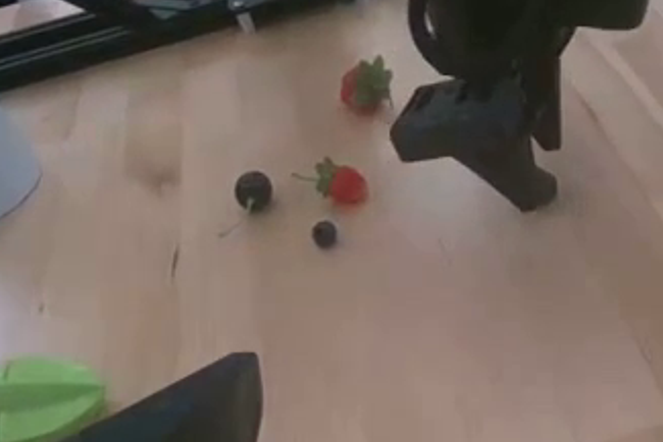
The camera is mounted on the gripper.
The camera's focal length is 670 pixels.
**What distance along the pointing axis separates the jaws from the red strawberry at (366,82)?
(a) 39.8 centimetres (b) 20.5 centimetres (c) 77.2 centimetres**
(a)

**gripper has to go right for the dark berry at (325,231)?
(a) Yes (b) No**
(b)

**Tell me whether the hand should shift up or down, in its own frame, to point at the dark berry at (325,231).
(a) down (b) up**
(a)

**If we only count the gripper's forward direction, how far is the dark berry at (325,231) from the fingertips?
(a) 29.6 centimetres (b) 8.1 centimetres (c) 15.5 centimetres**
(a)

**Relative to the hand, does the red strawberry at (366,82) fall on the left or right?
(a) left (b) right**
(a)

